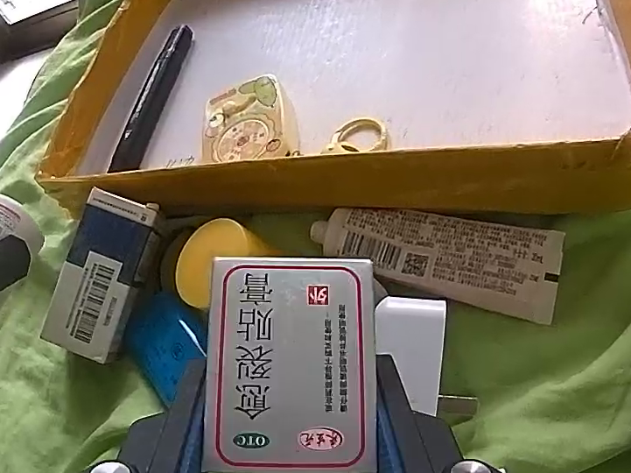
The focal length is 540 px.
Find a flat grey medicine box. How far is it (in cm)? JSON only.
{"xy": [292, 363], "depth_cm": 10.3}
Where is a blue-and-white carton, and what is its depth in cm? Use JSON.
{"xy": [102, 285], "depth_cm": 23.5}
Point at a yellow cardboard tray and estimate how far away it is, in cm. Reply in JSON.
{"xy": [366, 180], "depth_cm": 20.5}
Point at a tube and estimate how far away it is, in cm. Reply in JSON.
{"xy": [444, 250], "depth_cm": 20.5}
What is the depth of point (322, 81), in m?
0.283
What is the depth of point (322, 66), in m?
0.289
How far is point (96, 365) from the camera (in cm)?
25.0
